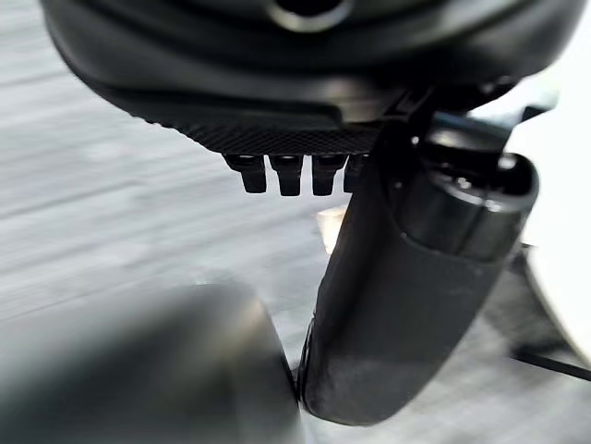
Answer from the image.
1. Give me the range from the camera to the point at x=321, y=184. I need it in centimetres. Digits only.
15.6
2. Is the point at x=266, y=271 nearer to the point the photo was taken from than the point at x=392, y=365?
nope
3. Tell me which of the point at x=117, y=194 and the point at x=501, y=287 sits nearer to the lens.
point at x=117, y=194
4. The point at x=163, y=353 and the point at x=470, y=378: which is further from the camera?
point at x=470, y=378
